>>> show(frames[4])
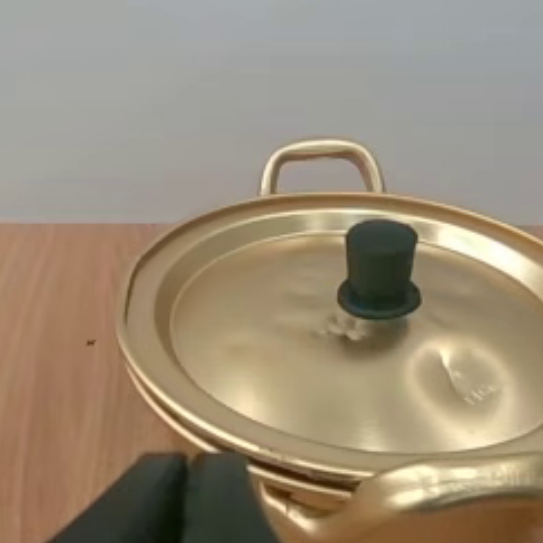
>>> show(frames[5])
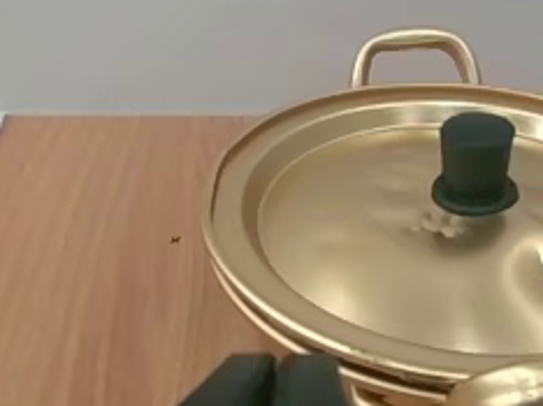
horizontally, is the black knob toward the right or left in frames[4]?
right
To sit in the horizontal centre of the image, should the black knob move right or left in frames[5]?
left
